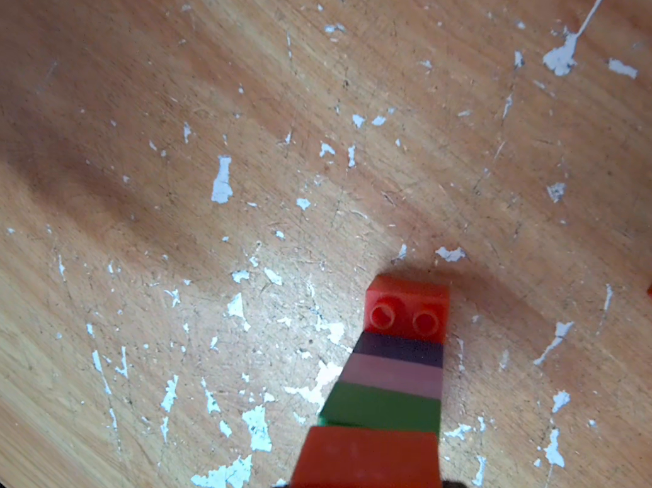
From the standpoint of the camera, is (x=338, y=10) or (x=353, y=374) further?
(x=338, y=10)

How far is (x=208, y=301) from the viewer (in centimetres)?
20.3

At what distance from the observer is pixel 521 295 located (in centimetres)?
16.1

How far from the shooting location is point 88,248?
8.56 inches

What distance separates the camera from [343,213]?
0.583 ft

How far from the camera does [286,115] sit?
17.8 centimetres

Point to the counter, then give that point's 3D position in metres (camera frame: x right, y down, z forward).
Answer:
[38,94], at (-0.129, -0.063, 0.211)

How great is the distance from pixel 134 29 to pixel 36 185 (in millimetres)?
87

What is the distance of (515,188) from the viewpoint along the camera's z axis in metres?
0.156

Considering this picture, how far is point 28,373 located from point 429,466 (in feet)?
0.793

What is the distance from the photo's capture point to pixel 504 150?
156 mm

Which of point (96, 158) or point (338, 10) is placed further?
point (96, 158)

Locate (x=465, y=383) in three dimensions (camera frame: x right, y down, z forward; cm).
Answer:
(6.0, 5.6, 17.4)

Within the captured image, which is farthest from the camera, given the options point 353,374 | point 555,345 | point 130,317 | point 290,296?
point 130,317

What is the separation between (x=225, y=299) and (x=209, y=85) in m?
0.086

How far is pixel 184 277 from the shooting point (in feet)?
0.672

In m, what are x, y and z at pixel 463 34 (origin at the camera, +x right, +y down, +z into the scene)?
(0.051, -0.071, 0.154)

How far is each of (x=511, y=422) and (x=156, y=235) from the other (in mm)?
177
